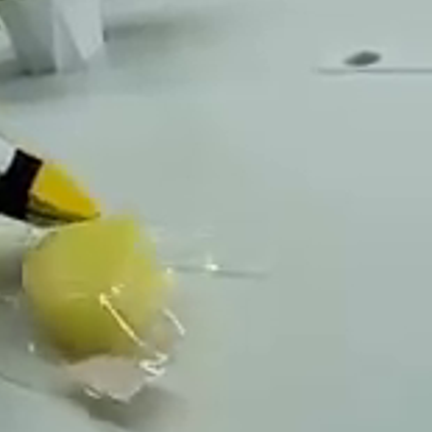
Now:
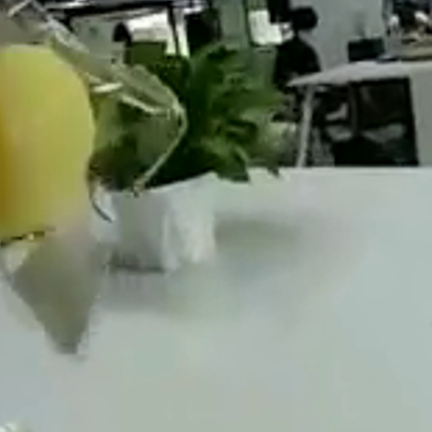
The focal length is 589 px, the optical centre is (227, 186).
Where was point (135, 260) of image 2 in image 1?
[28, 64]
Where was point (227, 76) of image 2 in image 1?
out of view
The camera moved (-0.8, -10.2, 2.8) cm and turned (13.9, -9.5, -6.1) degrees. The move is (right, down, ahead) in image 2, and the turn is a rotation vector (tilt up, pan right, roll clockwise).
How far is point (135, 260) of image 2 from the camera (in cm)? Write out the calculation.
Match in image 1: (28, 64)
Lens distortion: too large to triangulate
Estimated depth ≈ 86.2 cm
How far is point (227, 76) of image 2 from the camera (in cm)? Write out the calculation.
Match in image 1: out of view, so can't triangulate
Estimated depth ≈ 79.0 cm
